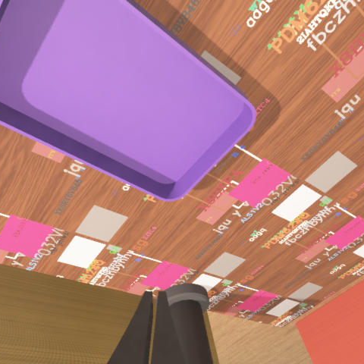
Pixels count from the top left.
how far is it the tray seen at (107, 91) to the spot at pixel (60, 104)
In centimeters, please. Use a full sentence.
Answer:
Between the tray seen at (107, 91) and the spot at pixel (60, 104), the distance is 4.4 cm.
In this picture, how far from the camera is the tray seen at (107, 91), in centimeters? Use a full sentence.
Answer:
The range from the camera to the tray seen at (107, 91) is 28.1 cm.
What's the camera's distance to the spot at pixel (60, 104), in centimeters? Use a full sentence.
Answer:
The camera is separated from the spot at pixel (60, 104) by 28.1 cm.
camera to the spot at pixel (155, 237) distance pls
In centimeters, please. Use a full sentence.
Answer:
The spot at pixel (155, 237) lies at roughly 42.3 cm from the camera.
